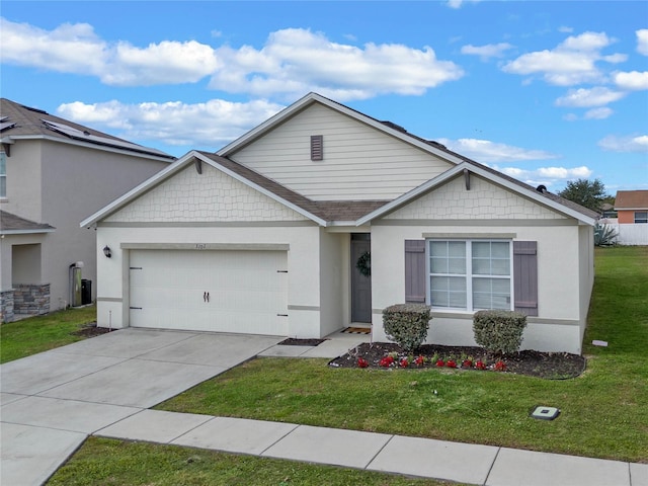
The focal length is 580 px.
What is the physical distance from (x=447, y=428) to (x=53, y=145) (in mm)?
15510

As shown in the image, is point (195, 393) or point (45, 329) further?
point (45, 329)

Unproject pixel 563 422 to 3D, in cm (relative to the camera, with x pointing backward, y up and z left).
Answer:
(-711, -221, -294)

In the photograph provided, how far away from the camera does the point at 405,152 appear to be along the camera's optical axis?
45.6 feet

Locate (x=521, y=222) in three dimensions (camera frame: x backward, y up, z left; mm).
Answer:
(-11008, 394, -3761)

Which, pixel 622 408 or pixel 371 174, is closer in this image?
pixel 622 408

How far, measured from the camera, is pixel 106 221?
14.9 metres

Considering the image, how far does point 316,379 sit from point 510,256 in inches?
178

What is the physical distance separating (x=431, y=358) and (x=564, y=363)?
7.40 feet

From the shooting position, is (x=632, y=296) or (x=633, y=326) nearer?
(x=633, y=326)

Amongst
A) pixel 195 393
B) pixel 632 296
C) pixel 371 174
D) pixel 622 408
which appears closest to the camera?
pixel 622 408

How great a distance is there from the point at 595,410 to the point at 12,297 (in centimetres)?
1575

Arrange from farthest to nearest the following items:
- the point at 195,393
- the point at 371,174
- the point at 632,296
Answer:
the point at 632,296 → the point at 371,174 → the point at 195,393

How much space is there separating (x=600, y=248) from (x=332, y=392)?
32.8 m

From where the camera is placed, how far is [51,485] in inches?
239

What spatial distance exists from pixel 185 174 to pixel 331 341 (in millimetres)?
5398

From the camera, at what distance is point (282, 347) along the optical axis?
12.1 meters

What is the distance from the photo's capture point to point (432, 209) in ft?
38.5

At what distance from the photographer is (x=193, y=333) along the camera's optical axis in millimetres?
13945

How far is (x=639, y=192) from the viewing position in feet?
145

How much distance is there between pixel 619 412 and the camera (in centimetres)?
741

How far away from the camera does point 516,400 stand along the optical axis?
800 cm

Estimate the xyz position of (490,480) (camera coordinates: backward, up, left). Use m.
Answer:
(-5.66, -2.32, -1.63)
